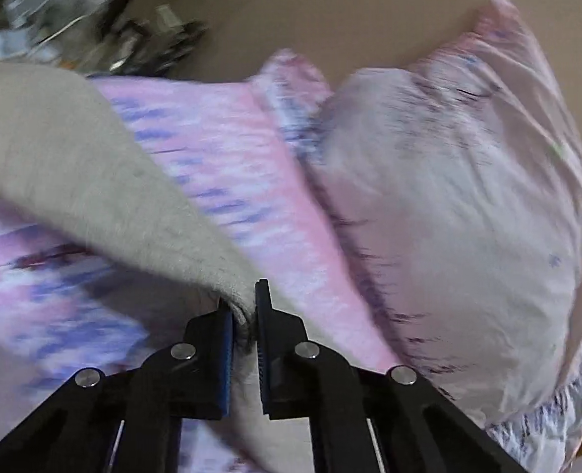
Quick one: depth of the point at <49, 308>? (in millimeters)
92 millimeters
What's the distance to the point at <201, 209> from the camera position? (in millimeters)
175 millimeters
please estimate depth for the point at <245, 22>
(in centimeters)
42.7 centimeters
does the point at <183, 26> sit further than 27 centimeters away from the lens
yes
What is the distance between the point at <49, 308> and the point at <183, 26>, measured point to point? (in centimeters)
54.1 centimeters
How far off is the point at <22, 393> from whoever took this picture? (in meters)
0.071 meters
